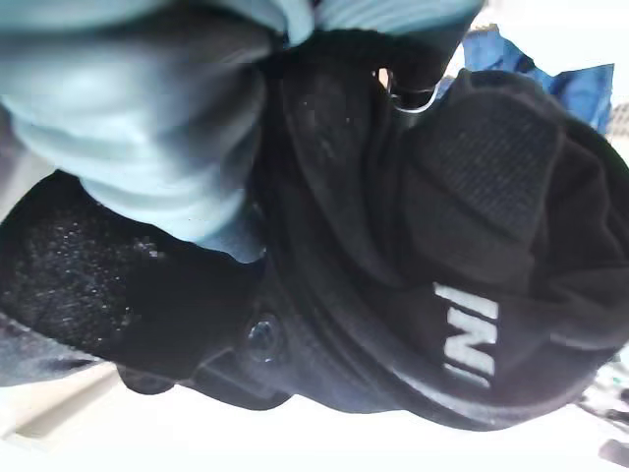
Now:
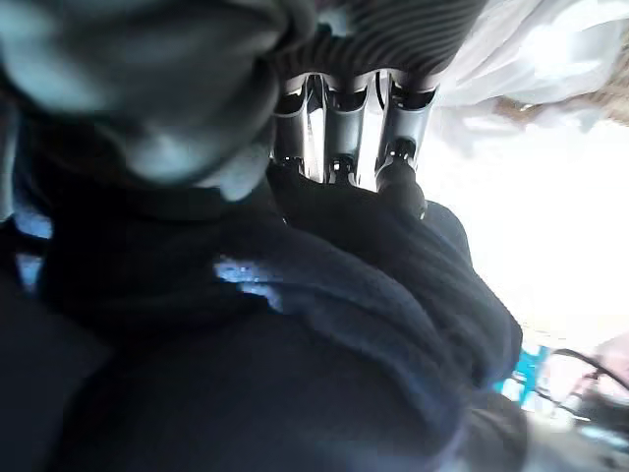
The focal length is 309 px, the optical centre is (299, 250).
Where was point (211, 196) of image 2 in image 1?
moved
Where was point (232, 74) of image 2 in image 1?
on the gripper
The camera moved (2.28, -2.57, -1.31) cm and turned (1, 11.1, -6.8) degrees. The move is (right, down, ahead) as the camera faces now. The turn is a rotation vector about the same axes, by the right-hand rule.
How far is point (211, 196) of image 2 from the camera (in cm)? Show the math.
In image 1: it moved, so can't triangulate
Depth ≈ 6.3 cm
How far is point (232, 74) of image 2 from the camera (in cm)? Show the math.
In image 1: it moves with the camera, so can't triangulate
Depth ≈ 4.8 cm
